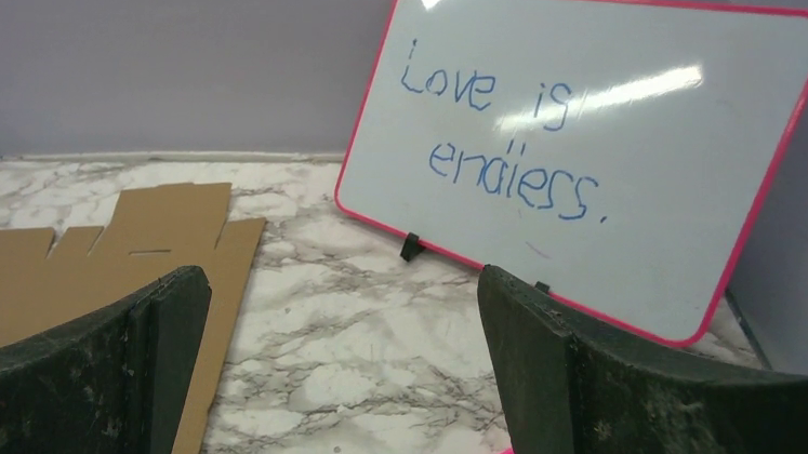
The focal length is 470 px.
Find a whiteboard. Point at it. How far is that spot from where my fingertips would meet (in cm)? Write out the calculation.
Where the fingertips would meet: pixel (341, 275), depth ≈ 14.9 cm
Whiteboard: pixel (572, 132), depth ≈ 46.9 cm
Ahead = object depth - fingertip depth = 46.9 - 14.9 = 32.0 cm
Right of the fingertips ≈ 22.1 cm
Down from the fingertips ≈ -10.3 cm
Straight-line distance = sqrt(ahead^2 + right^2 + down^2) = sqrt(32.0^2 + 22.1^2 + (-10.3)^2) = 40.2 cm
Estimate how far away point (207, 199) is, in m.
0.690
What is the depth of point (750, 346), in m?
0.442
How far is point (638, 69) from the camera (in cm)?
43.9
